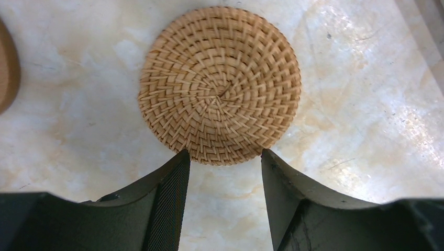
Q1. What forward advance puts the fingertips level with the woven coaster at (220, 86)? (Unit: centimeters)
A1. 2.5 centimeters

